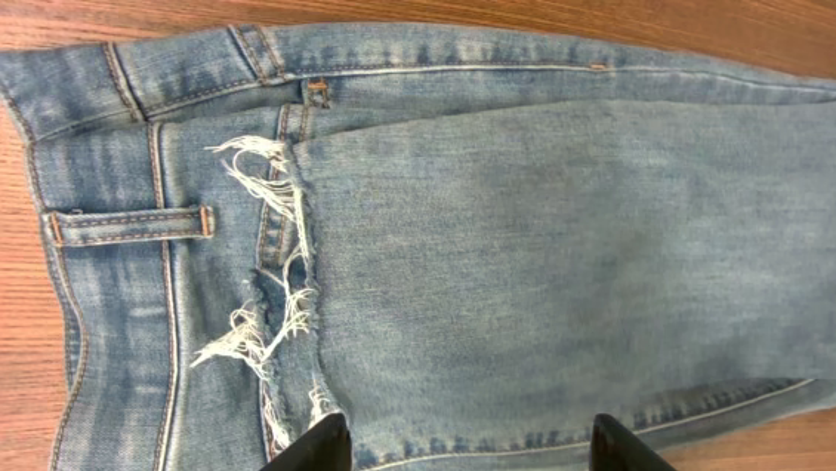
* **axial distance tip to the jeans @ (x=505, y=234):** 15.9 cm
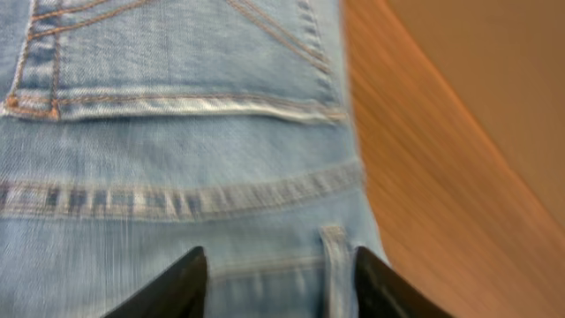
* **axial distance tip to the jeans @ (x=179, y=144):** 8.0 cm
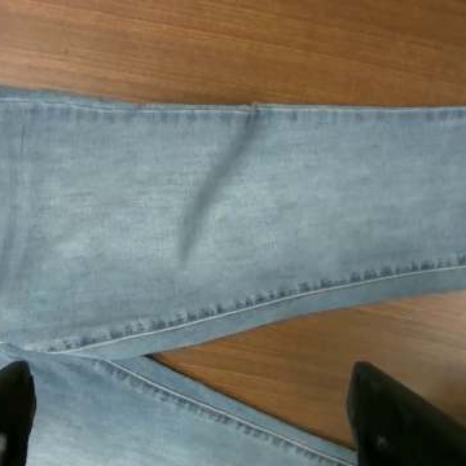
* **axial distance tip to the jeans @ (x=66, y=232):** 26.1 cm
